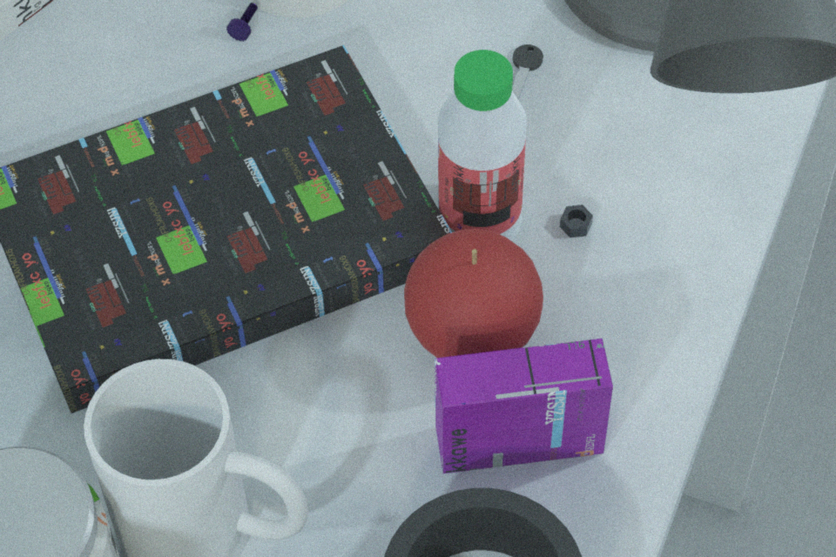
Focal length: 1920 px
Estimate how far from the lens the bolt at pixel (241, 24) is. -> Approx. 114.4 cm
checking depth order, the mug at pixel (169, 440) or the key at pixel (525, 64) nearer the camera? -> The mug
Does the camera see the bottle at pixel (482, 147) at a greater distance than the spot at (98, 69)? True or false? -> False
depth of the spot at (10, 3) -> Approx. 114.4 cm
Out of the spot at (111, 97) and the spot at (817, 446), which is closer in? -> The spot at (111, 97)
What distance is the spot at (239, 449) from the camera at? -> Approx. 100.1 cm
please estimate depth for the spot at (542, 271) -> Approx. 106.0 cm
